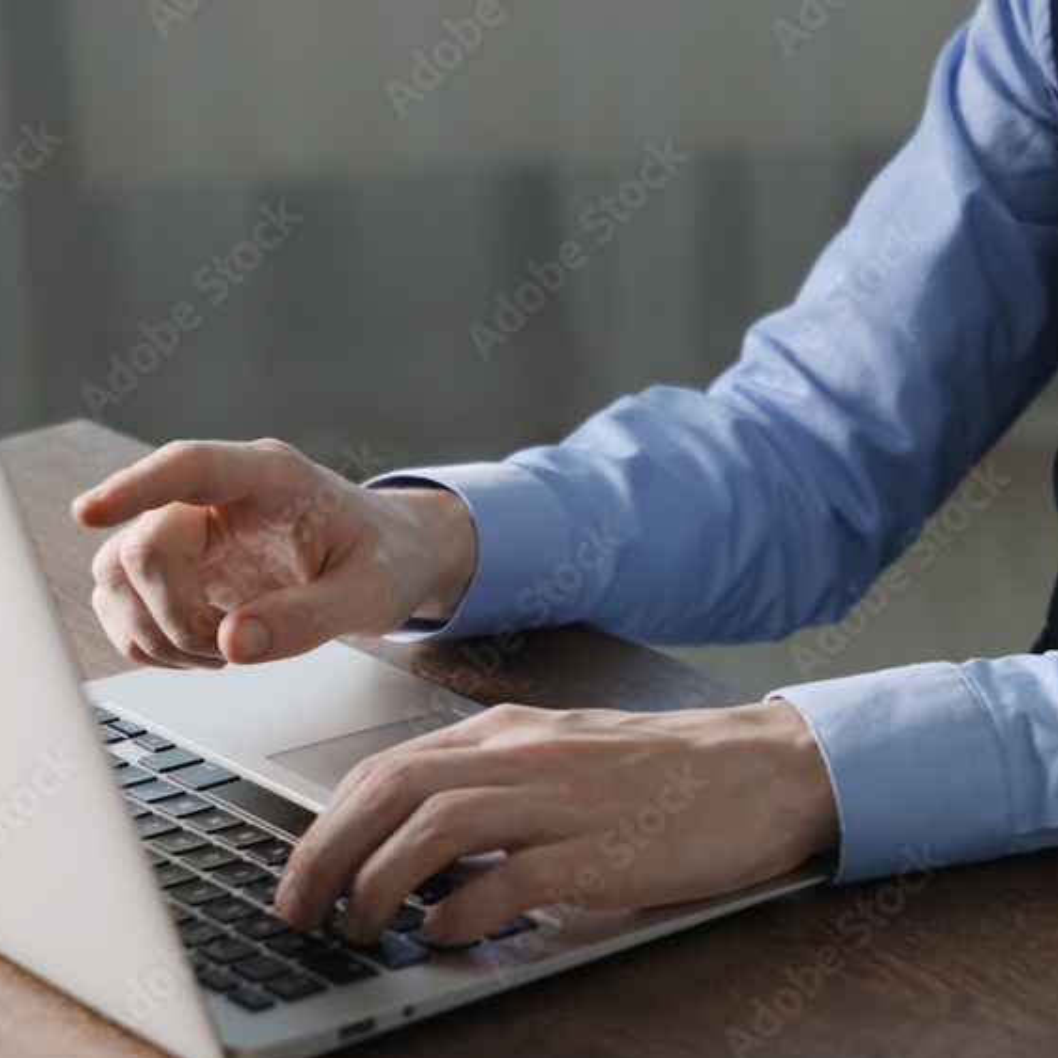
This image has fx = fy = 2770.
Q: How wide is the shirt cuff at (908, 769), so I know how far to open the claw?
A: 0.3 ft
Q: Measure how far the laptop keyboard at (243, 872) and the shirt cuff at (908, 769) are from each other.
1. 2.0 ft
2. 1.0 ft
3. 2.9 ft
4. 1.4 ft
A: 2
